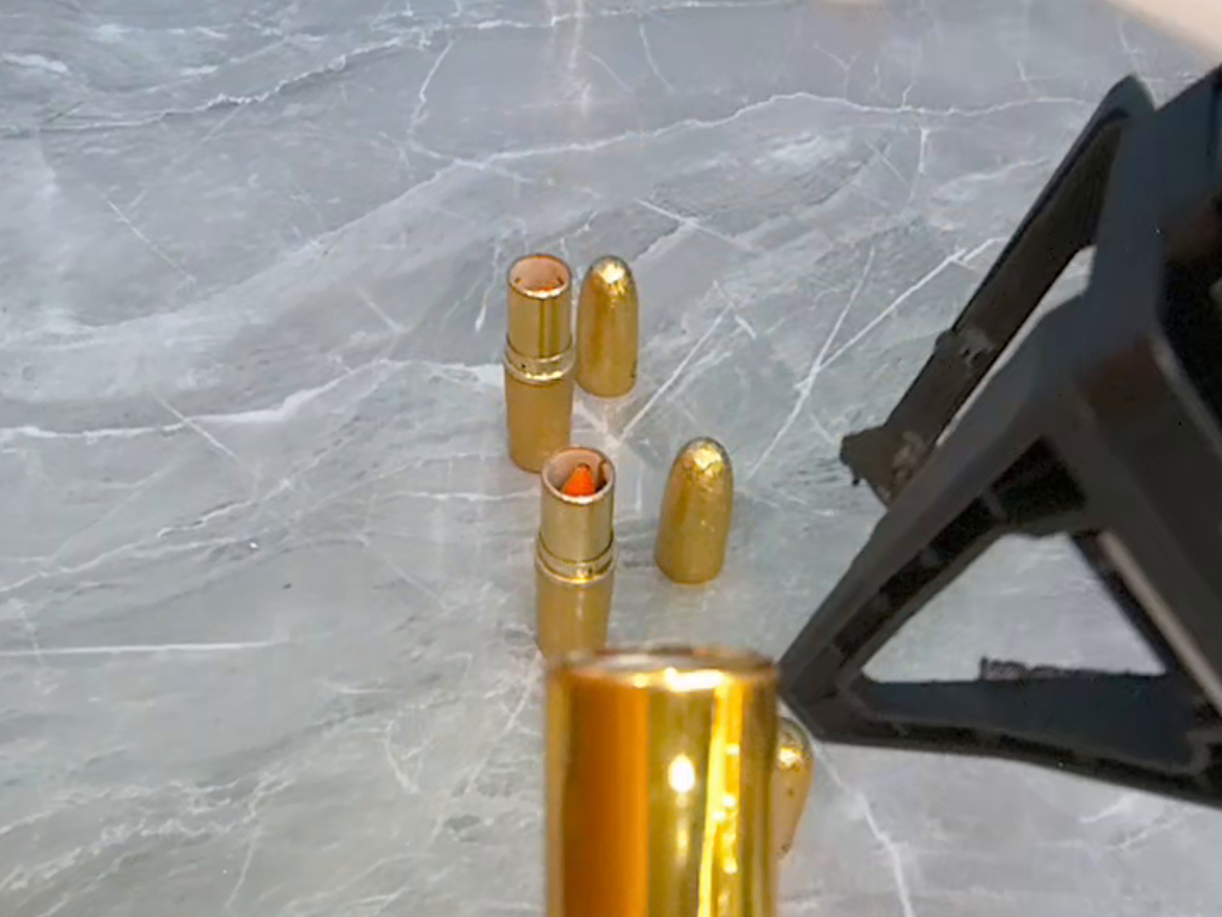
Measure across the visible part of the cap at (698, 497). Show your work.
Actual size ≈ 3.9 cm
Endpoints: (687, 584), (706, 438)
Size in pixels = √((706 − 687)² + (584 − 438)²) = 147 px
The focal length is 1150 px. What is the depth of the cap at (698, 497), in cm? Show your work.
Distance = focal length × actual size ÷ size in pixels = 1150 × 3.9 ÷ 147 = 30.5 cm
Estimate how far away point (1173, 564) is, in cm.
14.3
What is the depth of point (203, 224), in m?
0.382
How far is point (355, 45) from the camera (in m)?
0.454
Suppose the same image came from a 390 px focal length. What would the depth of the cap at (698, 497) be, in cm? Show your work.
Distance = focal length × actual size ÷ size in pixels = 390 × 3.9 ÷ 147 = 10.3 cm
